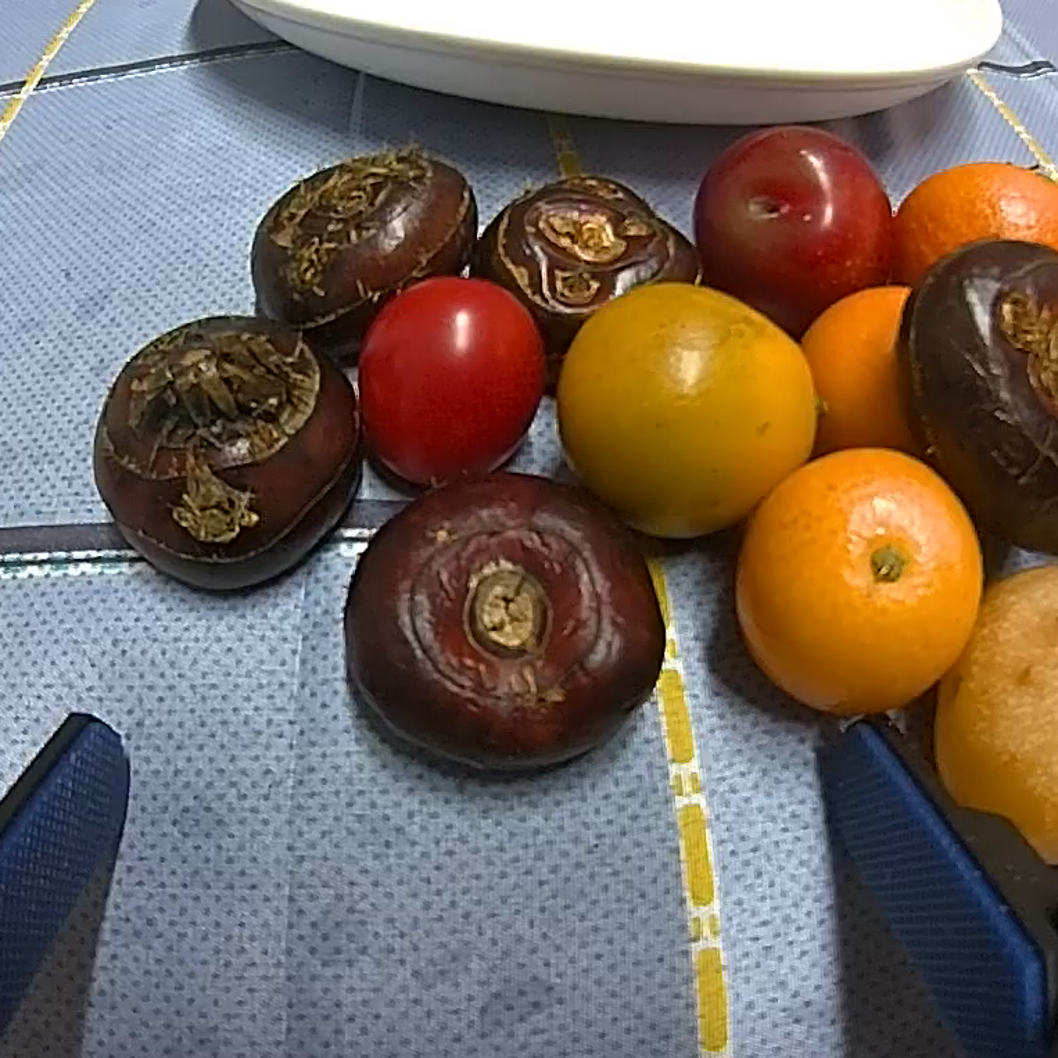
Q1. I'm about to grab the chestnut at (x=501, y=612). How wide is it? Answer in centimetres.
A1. 3.9 centimetres wide.

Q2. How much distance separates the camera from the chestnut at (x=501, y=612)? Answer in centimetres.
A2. Maybe 10.4 centimetres.

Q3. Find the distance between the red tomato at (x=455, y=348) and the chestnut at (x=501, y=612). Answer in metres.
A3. Best guess: 0.039 metres.

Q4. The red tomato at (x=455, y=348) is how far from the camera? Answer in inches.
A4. About 4.7 inches.

